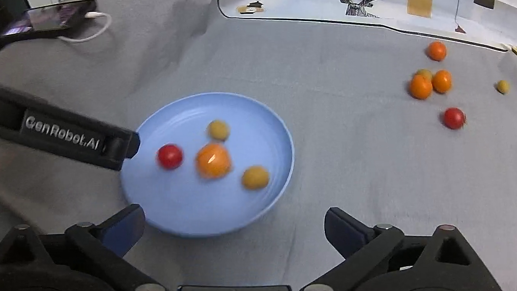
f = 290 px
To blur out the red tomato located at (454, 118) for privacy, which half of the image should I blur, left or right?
right

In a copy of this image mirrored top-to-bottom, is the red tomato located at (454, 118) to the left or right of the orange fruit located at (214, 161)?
right

